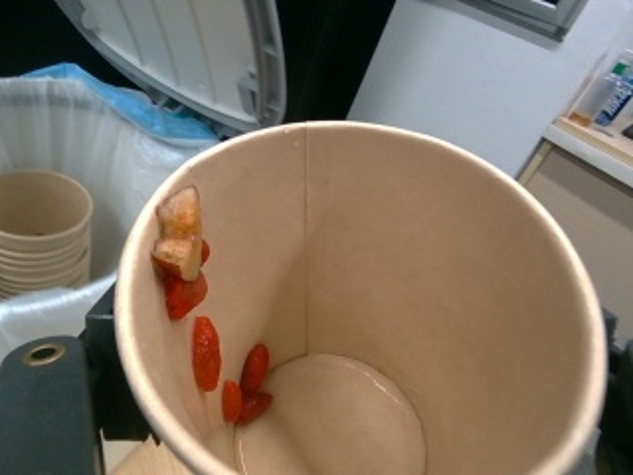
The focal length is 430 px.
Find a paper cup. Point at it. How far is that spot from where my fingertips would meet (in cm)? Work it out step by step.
Where the fingertips would meet: at (321, 270), depth ≈ 11.2 cm
Paper cup: at (364, 297), depth ≈ 14.5 cm
Ahead = object depth - fingertip depth = 14.5 - 11.2 = 3.3 cm
Right of the fingertips ≈ 1.7 cm
Down from the fingertips ≈ 1.2 cm
Straight-line distance = sqrt(ahead^2 + right^2 + down^2) = sqrt(3.3^2 + 1.7^2 + 1.2^2) = 3.9 cm
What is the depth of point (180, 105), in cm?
29.9
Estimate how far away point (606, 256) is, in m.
1.206
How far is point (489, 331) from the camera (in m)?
0.095
